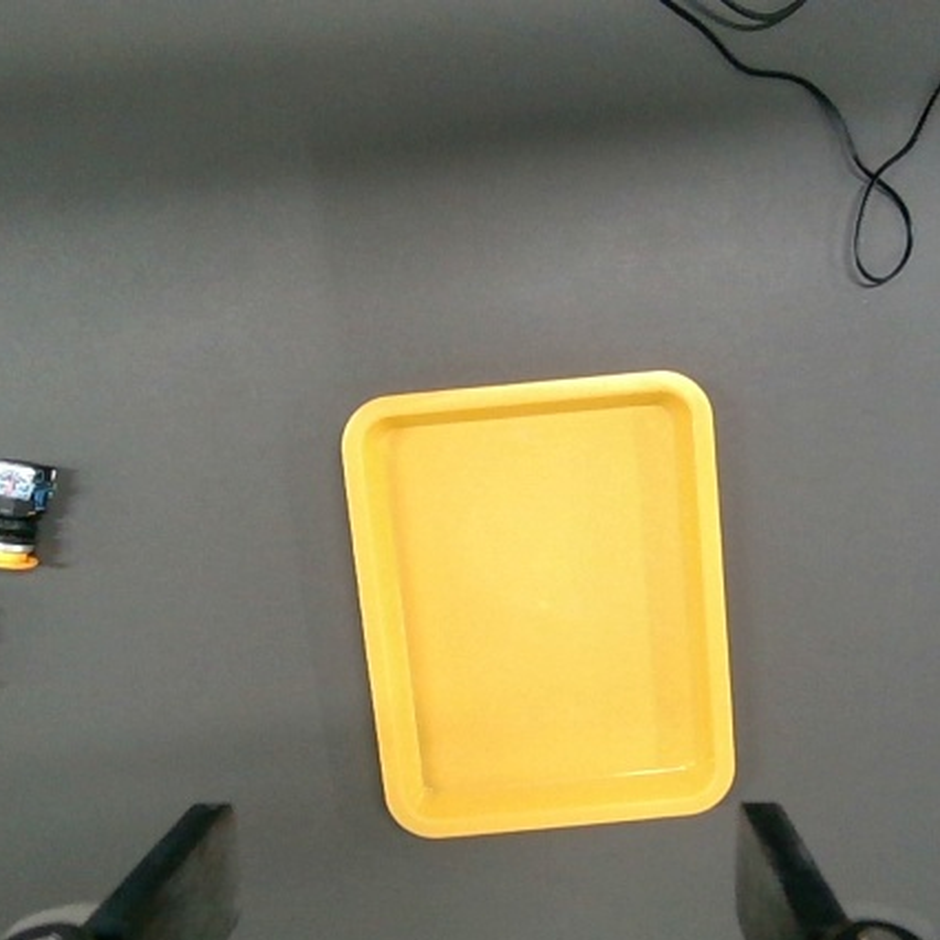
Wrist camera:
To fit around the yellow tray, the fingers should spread 264 millimeters.
